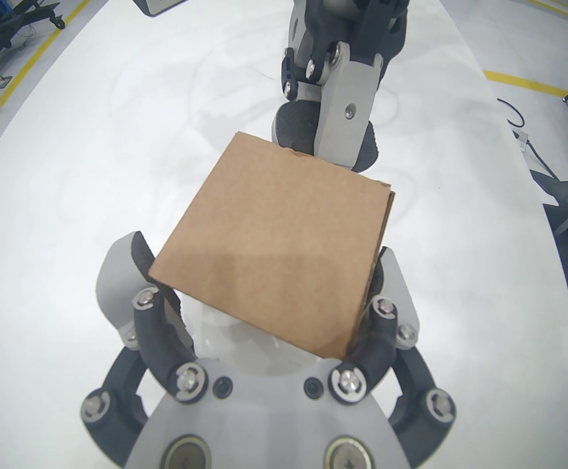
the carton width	8.2 centimeters
